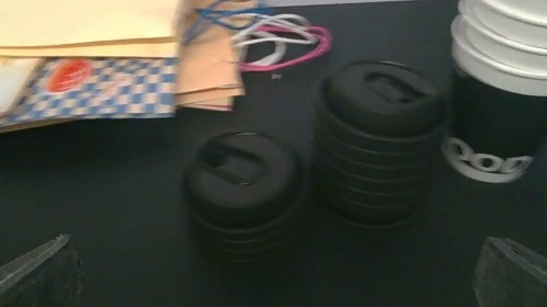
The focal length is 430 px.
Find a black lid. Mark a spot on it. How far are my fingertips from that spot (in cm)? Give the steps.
Where the fingertips would meet: at (278, 264), depth ~ 9.6 cm
Black lid: at (382, 98), depth ~ 26.7 cm
Ahead = object depth - fingertip depth = 26.7 - 9.6 = 17.1 cm
Right of the fingertips ~ 6.9 cm
Down from the fingertips ~ -4.4 cm
Total distance = sqrt(ahead**2 + right**2 + down**2) = sqrt(17.1**2 + 6.9**2 + (-4.4)**2) = 19.0 cm
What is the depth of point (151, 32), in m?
0.39
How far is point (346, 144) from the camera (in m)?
0.26
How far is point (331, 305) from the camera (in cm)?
25.9
